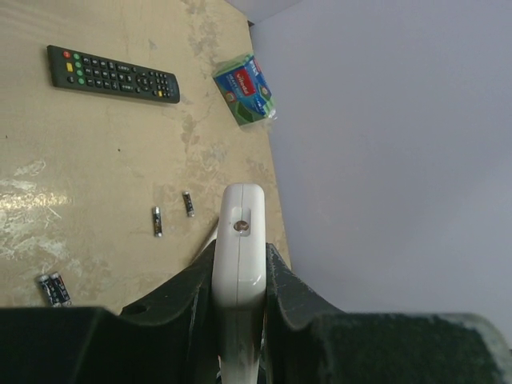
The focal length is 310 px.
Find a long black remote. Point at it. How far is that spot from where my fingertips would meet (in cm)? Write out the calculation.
Where the fingertips would meet: at (243, 246), depth ≈ 14.8 cm
Long black remote: at (78, 71), depth ≈ 36.7 cm
Ahead = object depth − fingertip depth = 36.7 − 14.8 = 21.9 cm
Right of the fingertips ≈ -20.9 cm
Down from the fingertips ≈ -17.1 cm
Distance = √(ahead² + right² + down²) = √(21.9² + (-20.9)² + (-17.1)²) = 34.8 cm
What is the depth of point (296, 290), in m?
0.086
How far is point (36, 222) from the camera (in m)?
0.322
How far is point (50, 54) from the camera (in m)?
0.347
